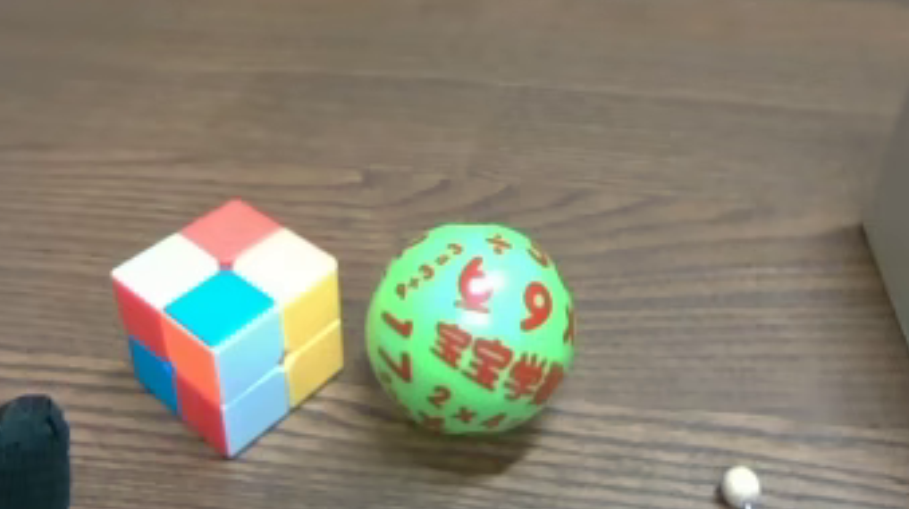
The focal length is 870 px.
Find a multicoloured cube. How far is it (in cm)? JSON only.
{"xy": [226, 293], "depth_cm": 26.0}
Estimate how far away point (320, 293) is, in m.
0.272
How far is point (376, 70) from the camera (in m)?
0.478
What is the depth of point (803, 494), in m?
0.270
